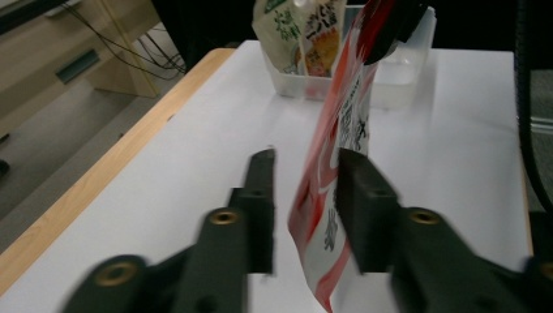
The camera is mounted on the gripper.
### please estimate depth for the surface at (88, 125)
160.4 centimeters

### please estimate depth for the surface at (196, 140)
43.8 centimeters

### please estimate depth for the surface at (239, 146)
41.2 centimeters

